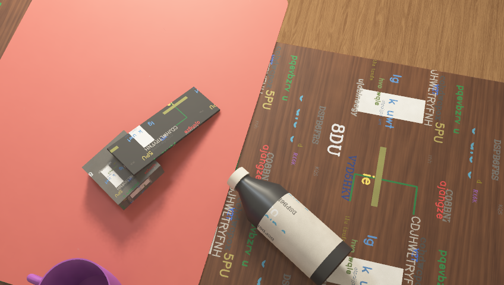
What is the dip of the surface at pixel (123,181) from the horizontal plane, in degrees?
0
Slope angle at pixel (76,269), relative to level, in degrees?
87
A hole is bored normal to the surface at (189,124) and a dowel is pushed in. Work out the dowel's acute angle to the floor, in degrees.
77
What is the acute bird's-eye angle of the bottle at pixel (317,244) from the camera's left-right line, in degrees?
44
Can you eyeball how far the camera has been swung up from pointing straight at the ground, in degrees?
23
